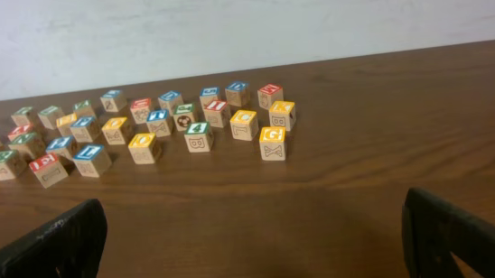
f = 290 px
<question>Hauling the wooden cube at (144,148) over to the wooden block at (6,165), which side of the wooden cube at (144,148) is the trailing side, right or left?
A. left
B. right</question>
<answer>B. right</answer>
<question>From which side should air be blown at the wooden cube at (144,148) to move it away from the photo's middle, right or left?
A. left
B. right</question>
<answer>B. right</answer>
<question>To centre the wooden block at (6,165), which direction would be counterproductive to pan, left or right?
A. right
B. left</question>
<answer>A. right</answer>
